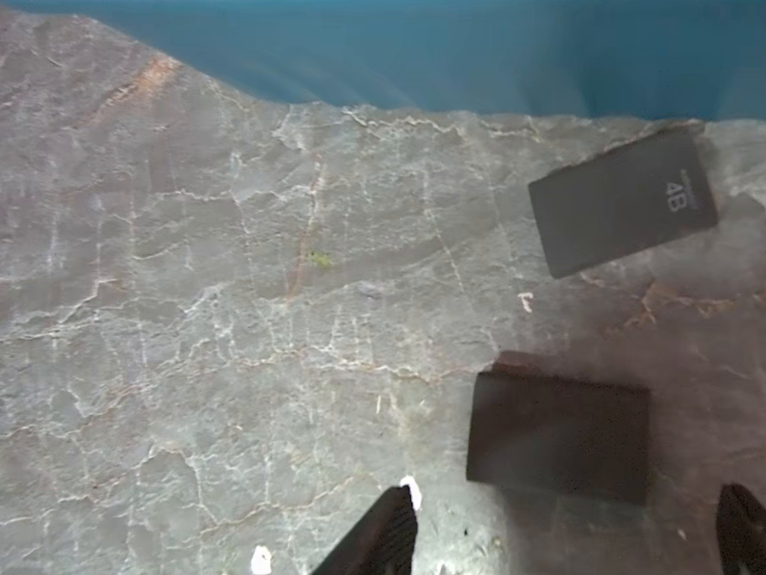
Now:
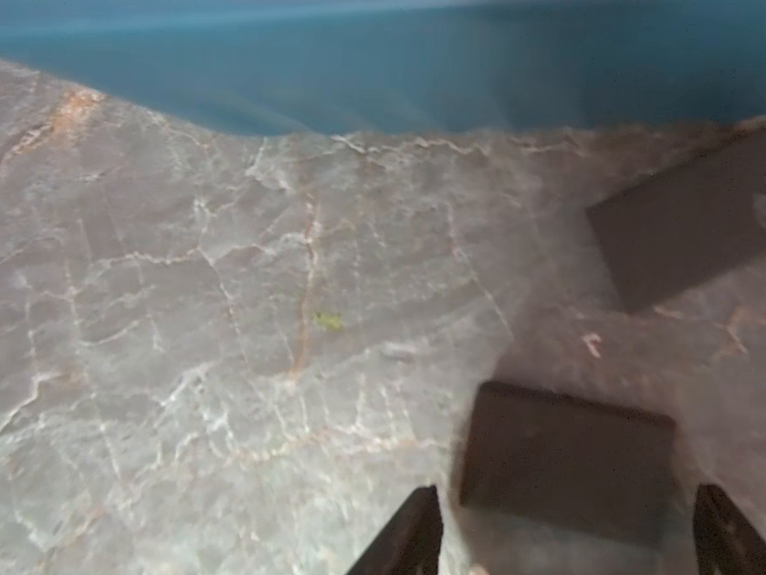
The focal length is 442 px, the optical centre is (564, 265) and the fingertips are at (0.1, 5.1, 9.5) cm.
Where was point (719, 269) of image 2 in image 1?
[639, 247]
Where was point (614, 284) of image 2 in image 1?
[544, 249]
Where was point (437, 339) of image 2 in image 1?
[402, 283]
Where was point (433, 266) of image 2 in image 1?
[406, 222]
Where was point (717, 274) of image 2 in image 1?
[637, 251]
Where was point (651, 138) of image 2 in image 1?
[597, 132]
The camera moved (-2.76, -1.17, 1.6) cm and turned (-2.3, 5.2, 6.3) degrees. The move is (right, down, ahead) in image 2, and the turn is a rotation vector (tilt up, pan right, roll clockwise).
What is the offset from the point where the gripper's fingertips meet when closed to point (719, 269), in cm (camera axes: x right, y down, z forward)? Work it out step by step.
Same point in image 1: (639, 247)
Lens distortion: small
Corrected for the turn = (639, 247) rotated by (2.3, -5.2, -6.3) degrees = (595, 224)
Parallax in x = 595 - 719 = -124 px
Pixels from centre = 595 - 564 = 31 px
Depth = (focal length · move right - pixels from centre · move ahead) / parallax = (442 · (-2.76) - 31 · 1.6) / (-124) = (-1219.92 - 49.6) / (-124) = -1269.52 / (-124) = 10.2 cm
Right of the camera = (x - centre x) · depth / focal length = (719 - 564) · 10.2 / 442 = 3.6 cm
Down from the camera = (y - centre y) · depth / focal length = (269 - 265) · 10.2 / 442 = 0.1 cm
Offset = (right, down, depth) - fingertips = (3.6, 0.1, 10.2) - (0.1, 5.1, 9.5) = (3.5, -5.0, 0.7) cm
If I closed now, would that point be between the fingertips? no
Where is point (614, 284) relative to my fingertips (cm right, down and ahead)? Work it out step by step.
Same point in image 1: (544, 249)
Lens distortion: small
Corrected for the turn = (544, 249) rotated by (2.3, -5.2, -6.3) degrees = (501, 236)
Parallax in x = 501 - 614 = -113 px
Pixels from centre = 501 - 564 = -63 px
Depth = (focal length · move right - pixels from centre · move ahead) / parallax = (442 · (-2.76) - (-63) · 1.6) / (-113) = (-1219.92 - (-100.8)) / (-113) = -1119.12 / (-113) = 9.9 cm
Right of the camera = (x - centre x) · depth / focal length = (614 - 564) · 9.9 / 442 = 1.1 cm
Down from the camera = (y - centre y) · depth / focal length = (284 - 265) · 9.9 / 442 = 0.4 cm
Offset = (right, down, depth) - fingertips = (1.1, 0.4, 9.9) - (0.1, 5.1, 9.5) = (1.0, -4.7, 0.4) cm
If I closed now, would that point be between the fingertips? no
